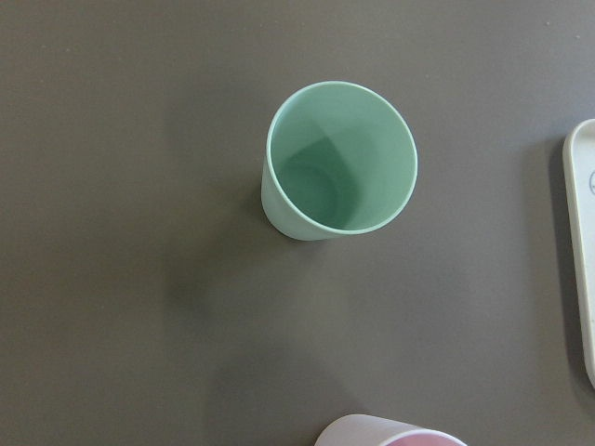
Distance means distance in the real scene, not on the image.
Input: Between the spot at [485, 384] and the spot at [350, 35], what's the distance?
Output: 0.262 m
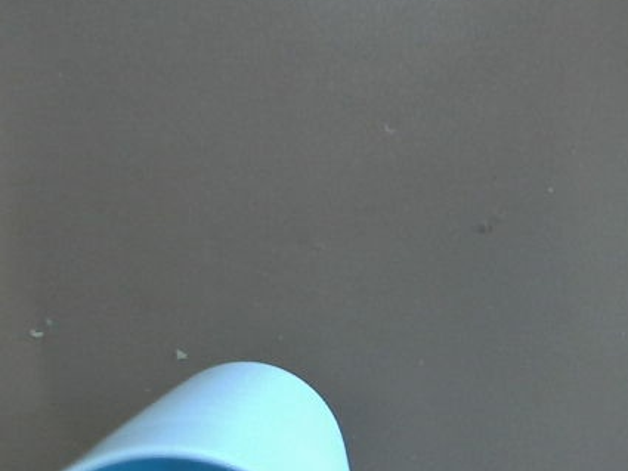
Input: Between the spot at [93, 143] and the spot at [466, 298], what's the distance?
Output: 0.135 m
